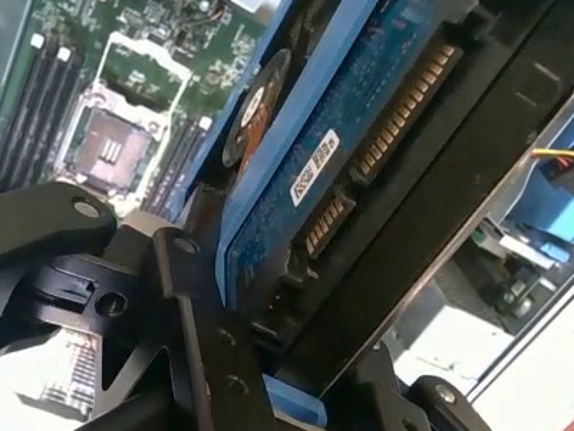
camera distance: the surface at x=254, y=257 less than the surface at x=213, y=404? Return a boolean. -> False
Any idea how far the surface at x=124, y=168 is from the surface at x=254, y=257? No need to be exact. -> 15 inches
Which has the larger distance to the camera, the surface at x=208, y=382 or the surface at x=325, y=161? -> The surface at x=325, y=161
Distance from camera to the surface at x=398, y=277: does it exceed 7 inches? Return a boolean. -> False
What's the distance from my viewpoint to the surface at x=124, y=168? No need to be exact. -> 19 inches
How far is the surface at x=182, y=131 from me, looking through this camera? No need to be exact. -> 18 inches
